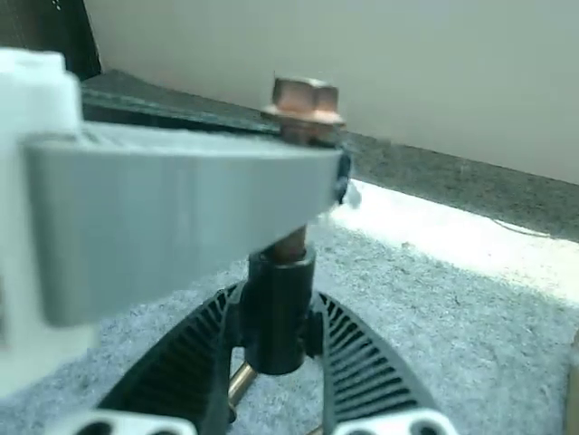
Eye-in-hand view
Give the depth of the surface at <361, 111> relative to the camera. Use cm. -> 48.5
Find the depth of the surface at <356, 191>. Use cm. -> 36.9
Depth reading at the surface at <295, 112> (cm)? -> 9.0
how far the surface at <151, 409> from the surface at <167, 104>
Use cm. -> 56.4
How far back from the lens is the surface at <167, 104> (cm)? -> 58.0
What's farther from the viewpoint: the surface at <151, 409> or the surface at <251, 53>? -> surface at <251, 53>
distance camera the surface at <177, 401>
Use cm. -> 8.0
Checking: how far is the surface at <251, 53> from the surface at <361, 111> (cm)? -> 16.4
